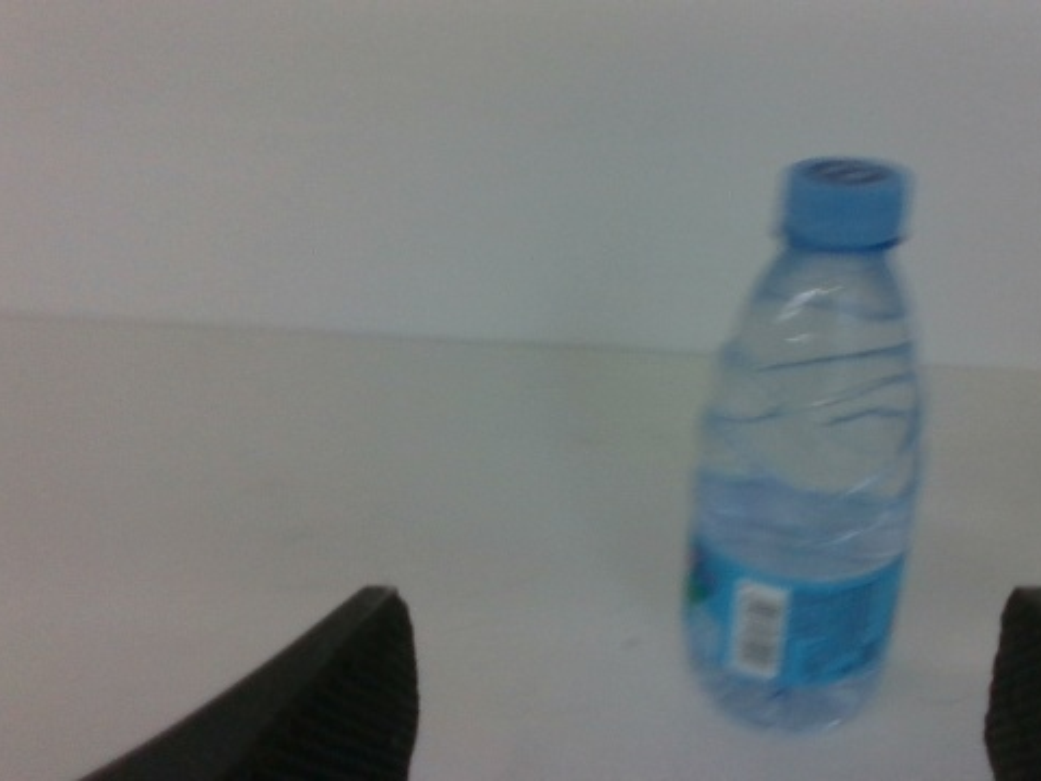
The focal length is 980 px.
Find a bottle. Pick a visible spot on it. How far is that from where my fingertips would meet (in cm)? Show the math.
Where the fingertips would meet: pixel (701, 660), depth ≈ 11.9 cm
Bottle: pixel (825, 359), depth ≈ 25.2 cm
Forward = object depth - fingertip depth = 25.2 - 11.9 = 13.3 cm
Right of the fingertips ≈ 4.0 cm
Down from the fingertips ≈ -4.2 cm
Total distance = √(forward² + right² + down²) = √(13.3² + 4.0² + (-4.2)²) = 14.5 cm
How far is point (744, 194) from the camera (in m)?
0.48
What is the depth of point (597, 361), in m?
0.52
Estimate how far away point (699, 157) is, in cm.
47.4
